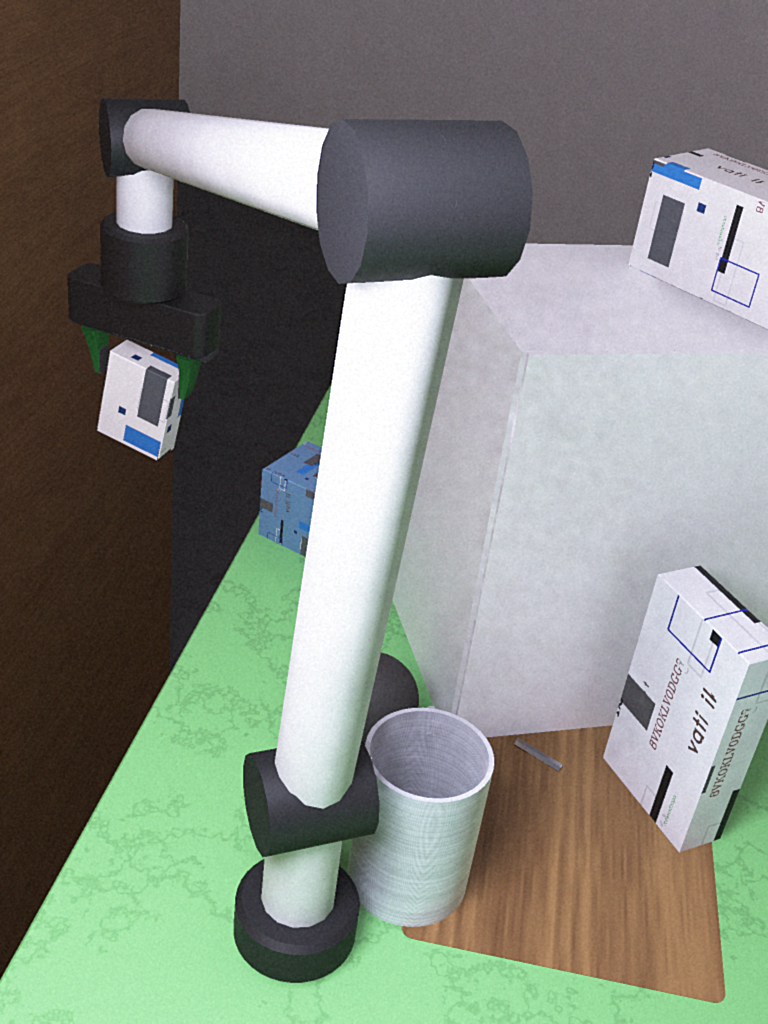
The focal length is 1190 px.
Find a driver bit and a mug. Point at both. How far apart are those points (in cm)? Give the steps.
Driver bit: pixel (538, 755), depth ≈ 89.6 cm
Mug: pixel (417, 829), depth ≈ 71.2 cm
Offset across the image ≈ 9.7 cm
Depth offset = 89.6 − 71.2 = 18.4 cm
Distance = √(offset across the image² + depth offset²) = √(9.7² + 18.4²) = 20.8 cm
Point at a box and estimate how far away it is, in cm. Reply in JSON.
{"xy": [691, 706], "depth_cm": 80.0}
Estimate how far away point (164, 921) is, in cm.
74.5
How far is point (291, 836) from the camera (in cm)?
65.0
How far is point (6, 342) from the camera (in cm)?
121.8
